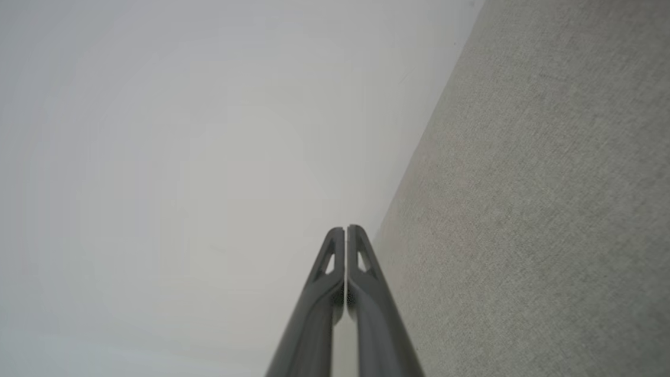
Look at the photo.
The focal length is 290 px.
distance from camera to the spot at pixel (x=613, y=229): 135 millimeters
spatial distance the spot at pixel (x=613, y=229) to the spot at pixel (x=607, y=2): 137 millimeters
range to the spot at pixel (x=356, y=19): 498 millimeters
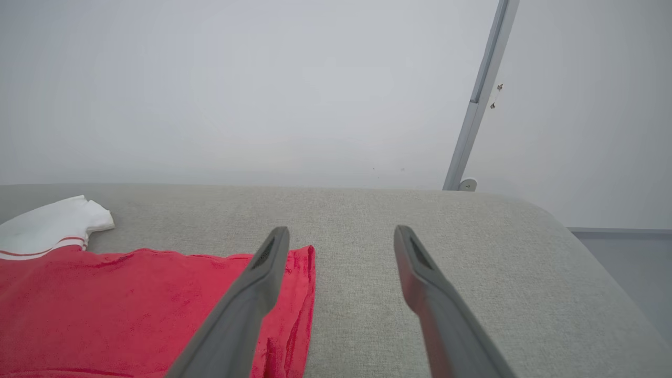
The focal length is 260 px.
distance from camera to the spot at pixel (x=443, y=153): 576 millimeters
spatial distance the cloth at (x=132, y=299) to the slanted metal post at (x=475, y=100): 637 millimeters
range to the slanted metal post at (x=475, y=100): 534 millimeters
